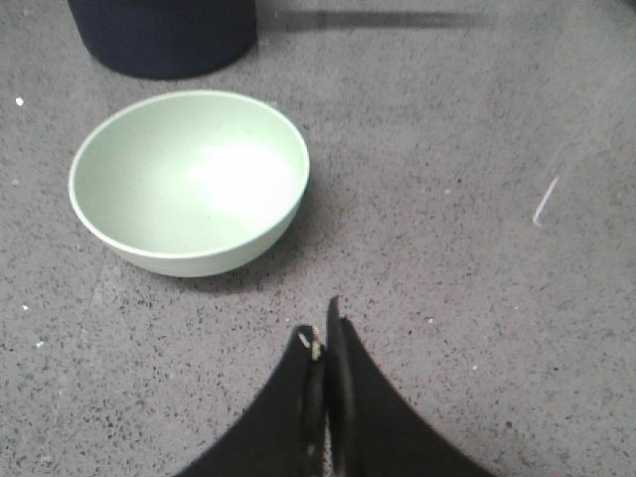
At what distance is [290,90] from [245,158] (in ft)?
0.336

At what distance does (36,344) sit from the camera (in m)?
0.272

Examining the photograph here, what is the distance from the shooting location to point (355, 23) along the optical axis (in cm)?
48.4

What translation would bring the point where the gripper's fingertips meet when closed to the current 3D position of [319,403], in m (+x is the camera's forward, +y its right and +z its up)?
(-0.028, -0.002, 0.000)

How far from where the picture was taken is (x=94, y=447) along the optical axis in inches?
9.48

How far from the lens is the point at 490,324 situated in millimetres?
287

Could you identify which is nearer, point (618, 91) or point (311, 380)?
point (311, 380)

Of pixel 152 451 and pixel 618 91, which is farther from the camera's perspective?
pixel 618 91

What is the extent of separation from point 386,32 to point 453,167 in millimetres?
184

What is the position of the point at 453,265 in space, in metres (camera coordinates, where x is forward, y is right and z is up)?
(0.311, 0.088, -0.025)

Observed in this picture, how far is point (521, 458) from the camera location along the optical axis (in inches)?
9.56

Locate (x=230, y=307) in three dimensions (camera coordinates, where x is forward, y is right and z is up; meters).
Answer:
(0.289, -0.050, -0.048)

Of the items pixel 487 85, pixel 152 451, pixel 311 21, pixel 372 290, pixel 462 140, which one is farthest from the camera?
pixel 311 21

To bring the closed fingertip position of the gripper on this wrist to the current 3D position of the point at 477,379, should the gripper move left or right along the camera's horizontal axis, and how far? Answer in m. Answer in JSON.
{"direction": "right", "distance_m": 0.085}

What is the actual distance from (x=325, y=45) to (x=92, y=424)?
1.190 feet

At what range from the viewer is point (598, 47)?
1.545ft

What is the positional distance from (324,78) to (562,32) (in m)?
0.250

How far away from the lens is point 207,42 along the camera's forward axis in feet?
1.324

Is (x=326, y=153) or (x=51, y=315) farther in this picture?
(x=326, y=153)

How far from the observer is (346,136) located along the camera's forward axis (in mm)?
383

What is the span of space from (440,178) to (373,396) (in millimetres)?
296

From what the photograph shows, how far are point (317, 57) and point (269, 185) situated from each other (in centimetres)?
17.3

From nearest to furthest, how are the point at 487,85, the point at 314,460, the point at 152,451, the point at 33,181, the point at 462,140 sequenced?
the point at 314,460
the point at 152,451
the point at 33,181
the point at 462,140
the point at 487,85

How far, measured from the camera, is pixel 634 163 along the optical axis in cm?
37.3

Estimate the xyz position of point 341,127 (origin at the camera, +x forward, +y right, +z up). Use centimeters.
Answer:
(38.9, 2.1, 7.9)

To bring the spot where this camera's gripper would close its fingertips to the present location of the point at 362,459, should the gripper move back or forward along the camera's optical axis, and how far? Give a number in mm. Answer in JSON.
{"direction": "back", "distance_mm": 53}

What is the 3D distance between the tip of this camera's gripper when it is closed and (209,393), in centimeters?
16.3
